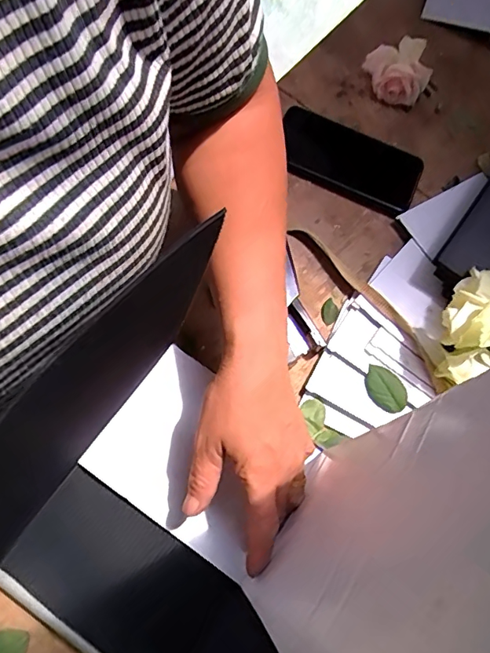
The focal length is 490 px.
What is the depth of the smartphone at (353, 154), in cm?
51.8
